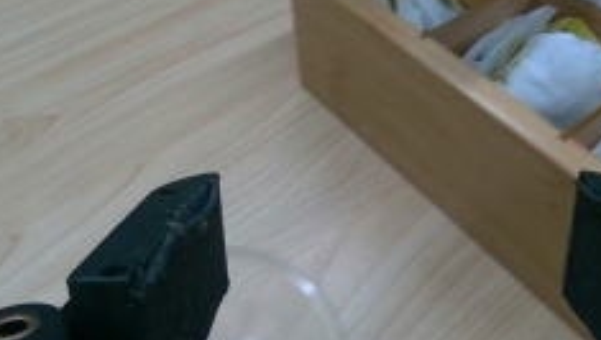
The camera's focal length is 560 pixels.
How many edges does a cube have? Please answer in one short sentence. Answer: A cube has twelve edges.
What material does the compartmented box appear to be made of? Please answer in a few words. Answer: Wood or bamboo
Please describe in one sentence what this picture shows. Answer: The picture shows two black gripper fingers above a light wood-grain surface, with a round transparent object between them and a brown compartmented box holding small packets at the upper right.
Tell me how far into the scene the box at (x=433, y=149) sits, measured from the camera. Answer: The distance from the camera to the box at (x=433, y=149) comes out to 9.3 in.
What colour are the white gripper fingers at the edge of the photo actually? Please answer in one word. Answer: Black
